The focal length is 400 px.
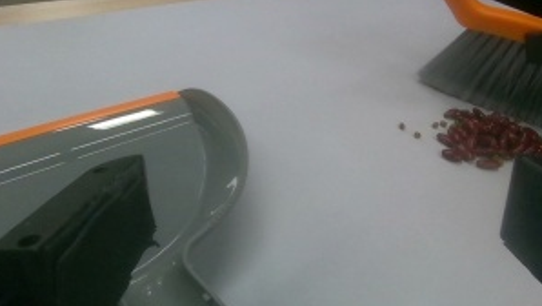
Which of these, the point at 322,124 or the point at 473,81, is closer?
the point at 322,124

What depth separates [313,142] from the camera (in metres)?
0.265

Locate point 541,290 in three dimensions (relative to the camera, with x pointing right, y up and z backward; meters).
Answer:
(0.136, -0.069, -0.193)

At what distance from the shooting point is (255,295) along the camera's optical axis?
0.177 m

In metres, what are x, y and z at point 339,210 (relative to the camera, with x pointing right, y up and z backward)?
(0.038, -0.032, -0.221)

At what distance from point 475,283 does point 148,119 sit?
210 millimetres

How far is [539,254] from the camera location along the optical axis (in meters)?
0.082

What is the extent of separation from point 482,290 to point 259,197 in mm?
123

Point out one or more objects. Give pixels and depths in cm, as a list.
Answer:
- beans (491, 133): 29.1 cm

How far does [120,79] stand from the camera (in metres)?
0.299

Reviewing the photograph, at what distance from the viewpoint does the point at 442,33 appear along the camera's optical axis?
447 millimetres

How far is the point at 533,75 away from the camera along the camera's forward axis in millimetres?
352

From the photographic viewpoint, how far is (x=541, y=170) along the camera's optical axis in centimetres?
8.2

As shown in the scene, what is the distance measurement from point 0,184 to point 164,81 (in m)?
0.133

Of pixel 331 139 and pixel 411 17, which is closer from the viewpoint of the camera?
pixel 331 139

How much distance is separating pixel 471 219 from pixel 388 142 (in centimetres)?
7.5

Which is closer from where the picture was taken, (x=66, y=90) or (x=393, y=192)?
(x=393, y=192)

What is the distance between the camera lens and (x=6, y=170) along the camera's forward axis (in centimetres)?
21.4
